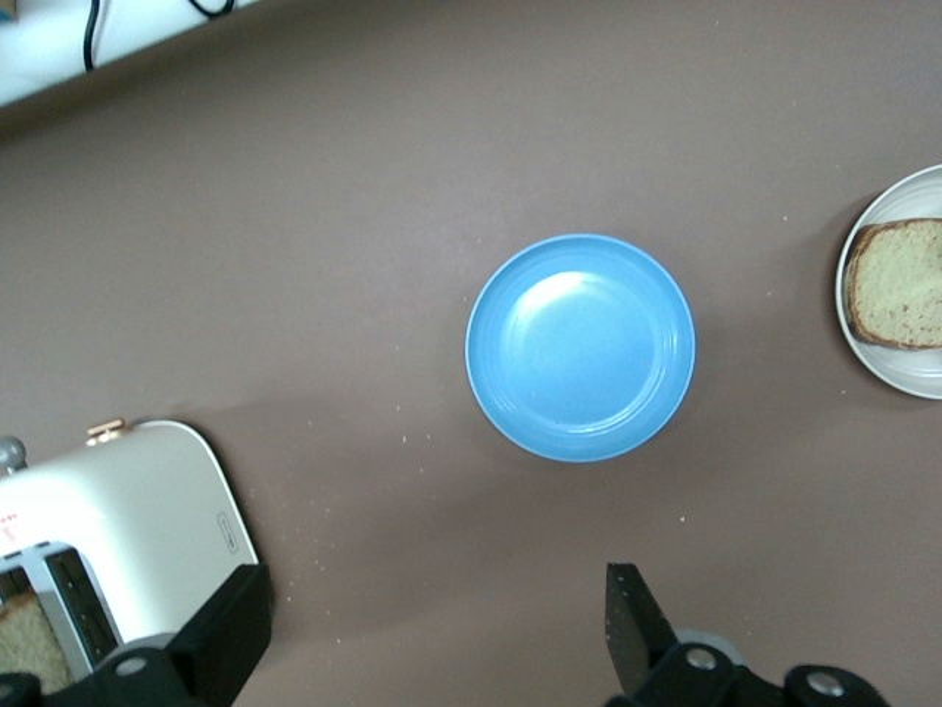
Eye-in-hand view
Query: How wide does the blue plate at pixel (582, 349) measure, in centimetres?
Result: 20.0 cm
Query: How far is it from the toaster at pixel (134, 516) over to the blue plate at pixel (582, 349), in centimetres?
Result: 37.6 cm
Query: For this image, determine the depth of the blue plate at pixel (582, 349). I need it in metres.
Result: 0.509 m
